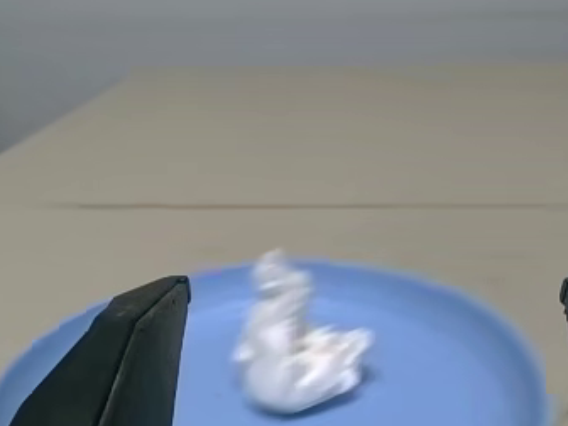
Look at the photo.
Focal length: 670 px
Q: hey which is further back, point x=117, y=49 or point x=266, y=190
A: point x=117, y=49
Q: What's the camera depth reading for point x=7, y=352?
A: approx. 12.7 inches
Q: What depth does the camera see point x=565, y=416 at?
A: approx. 9.8 inches
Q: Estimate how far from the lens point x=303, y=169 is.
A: approx. 22.5 inches
